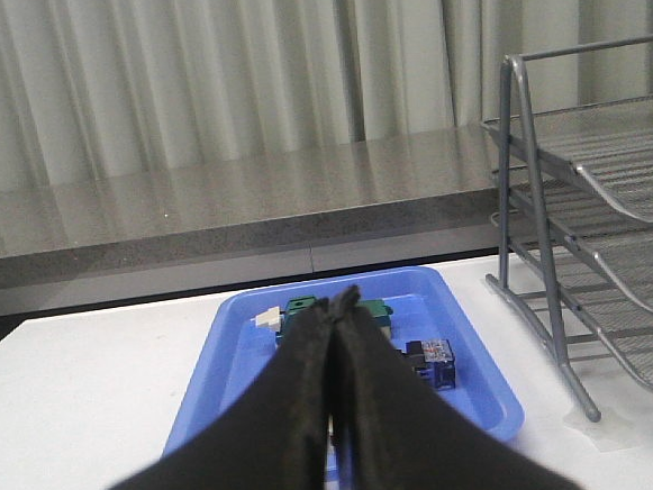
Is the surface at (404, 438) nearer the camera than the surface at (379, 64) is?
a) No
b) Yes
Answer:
b
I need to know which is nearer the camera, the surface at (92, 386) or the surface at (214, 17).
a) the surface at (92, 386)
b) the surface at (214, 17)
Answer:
a
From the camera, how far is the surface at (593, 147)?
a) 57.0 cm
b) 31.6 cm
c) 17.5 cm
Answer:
a
